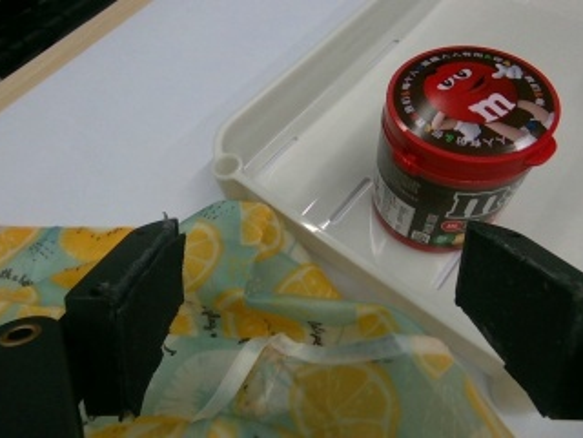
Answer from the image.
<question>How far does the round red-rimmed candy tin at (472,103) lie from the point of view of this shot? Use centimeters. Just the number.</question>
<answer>14.9</answer>
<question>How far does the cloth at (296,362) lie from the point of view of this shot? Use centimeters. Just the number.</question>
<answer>16.5</answer>
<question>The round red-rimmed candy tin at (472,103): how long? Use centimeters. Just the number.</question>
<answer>9.1</answer>
